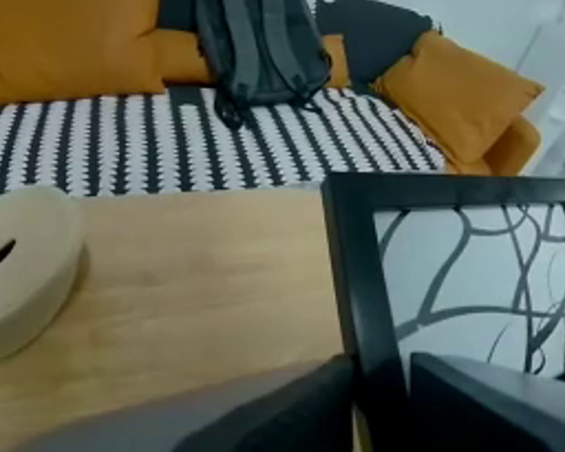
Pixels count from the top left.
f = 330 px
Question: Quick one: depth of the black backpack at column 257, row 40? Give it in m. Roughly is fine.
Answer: Looks like 0.83 m.

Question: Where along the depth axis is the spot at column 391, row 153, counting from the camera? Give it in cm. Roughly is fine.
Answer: Close to 84 cm.

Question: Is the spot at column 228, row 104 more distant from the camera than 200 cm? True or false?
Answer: False.

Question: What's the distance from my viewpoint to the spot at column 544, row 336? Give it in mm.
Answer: It's 112 mm away.

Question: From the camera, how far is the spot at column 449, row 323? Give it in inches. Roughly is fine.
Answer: About 4 in.

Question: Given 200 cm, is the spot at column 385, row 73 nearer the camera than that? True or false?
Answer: True.

